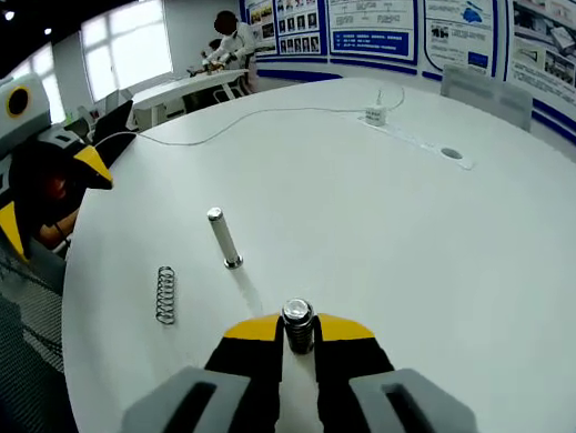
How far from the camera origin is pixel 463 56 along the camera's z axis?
116.3 centimetres

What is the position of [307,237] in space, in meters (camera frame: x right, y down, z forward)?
(0.019, 0.019, 0.217)

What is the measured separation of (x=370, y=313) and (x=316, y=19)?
10.779 feet

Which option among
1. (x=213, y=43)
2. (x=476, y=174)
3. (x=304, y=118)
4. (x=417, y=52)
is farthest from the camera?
(x=213, y=43)

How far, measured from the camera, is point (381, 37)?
67.01 inches

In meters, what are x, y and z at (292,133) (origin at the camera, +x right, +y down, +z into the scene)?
(0.007, -0.154, 0.418)

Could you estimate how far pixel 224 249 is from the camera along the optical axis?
0.603ft

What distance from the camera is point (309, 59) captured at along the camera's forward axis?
2718 millimetres

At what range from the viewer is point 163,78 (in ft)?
11.066

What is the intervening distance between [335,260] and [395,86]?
969mm

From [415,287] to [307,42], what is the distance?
3.411 meters

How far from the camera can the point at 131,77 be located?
2.982 m

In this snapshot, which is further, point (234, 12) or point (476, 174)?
point (234, 12)

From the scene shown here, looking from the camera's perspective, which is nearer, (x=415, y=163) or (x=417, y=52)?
(x=415, y=163)

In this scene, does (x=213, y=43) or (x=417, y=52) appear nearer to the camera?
(x=417, y=52)

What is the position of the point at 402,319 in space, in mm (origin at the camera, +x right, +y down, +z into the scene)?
(81, 76, 143)

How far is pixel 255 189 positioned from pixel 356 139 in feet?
0.684

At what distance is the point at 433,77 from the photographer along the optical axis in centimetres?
152.9

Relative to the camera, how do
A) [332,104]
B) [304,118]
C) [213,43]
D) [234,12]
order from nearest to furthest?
[304,118], [332,104], [213,43], [234,12]

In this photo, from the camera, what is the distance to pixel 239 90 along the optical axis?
2224mm

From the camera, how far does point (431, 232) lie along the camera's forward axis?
202 mm

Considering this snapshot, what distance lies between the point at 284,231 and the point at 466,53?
7.091ft

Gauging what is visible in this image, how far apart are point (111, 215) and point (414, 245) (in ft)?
1.283
